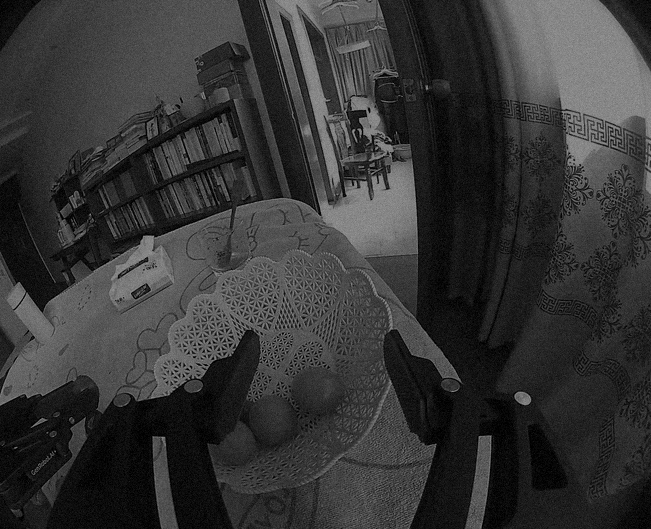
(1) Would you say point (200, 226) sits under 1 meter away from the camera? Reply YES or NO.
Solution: YES
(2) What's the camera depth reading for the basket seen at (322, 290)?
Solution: roughly 0.244 meters
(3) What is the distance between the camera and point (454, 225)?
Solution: roughly 0.910 meters
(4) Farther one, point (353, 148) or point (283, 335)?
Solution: point (353, 148)
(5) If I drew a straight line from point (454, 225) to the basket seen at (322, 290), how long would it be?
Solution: roughly 0.852 meters
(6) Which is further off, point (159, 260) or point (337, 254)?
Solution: point (159, 260)
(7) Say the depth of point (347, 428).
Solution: roughly 0.143 meters
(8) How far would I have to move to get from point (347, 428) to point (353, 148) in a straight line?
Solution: roughly 3.078 meters
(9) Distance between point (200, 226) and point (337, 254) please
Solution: roughly 0.345 meters
